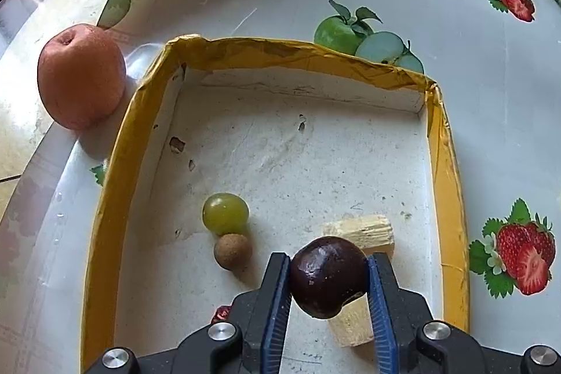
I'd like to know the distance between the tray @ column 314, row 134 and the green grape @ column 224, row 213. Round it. 9 centimeters.
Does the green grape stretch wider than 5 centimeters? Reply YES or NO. NO.
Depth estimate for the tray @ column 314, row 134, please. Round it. 24 centimeters.
